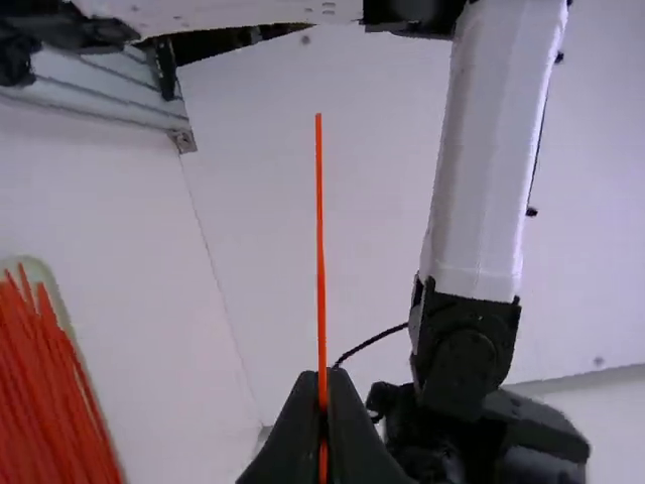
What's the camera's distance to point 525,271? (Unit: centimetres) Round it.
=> 76 centimetres.
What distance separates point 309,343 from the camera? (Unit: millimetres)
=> 827 millimetres.
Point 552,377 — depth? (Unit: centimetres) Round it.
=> 80 centimetres.
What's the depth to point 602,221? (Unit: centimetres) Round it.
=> 73 centimetres.
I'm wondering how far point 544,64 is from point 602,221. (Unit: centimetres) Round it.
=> 65 centimetres.
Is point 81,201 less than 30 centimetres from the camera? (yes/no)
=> No.
